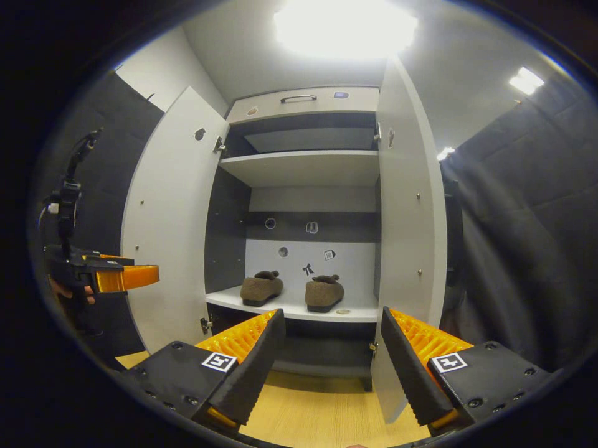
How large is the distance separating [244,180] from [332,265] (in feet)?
1.565

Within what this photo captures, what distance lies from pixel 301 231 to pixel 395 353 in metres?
0.645

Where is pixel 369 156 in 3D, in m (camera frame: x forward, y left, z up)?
(0.468, -0.175, 0.202)

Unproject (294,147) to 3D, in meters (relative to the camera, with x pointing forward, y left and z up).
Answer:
(0.717, 0.027, 0.330)

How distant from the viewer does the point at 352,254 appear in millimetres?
675

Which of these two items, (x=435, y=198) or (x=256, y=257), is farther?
(x=256, y=257)

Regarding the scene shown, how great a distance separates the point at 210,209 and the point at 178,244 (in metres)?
0.166

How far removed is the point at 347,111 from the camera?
47.5 centimetres

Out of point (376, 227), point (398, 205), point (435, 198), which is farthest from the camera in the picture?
point (376, 227)

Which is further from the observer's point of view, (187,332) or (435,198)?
(187,332)

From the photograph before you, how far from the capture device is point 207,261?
541 millimetres

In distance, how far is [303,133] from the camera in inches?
24.23

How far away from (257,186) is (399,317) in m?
0.751

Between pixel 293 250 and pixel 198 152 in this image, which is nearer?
pixel 198 152

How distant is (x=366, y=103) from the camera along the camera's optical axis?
1.514ft

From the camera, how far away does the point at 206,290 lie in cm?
52.0

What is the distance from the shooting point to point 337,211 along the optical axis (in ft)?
2.332

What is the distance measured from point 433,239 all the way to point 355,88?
1.996ft

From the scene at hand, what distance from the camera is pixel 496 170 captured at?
0.609 metres

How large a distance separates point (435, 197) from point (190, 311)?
585 millimetres

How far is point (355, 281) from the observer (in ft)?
2.148

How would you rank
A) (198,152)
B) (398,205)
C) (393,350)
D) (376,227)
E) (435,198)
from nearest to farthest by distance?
(393,350) < (435,198) < (398,205) < (198,152) < (376,227)

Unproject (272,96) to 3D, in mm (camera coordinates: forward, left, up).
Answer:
(544, 113, 483)
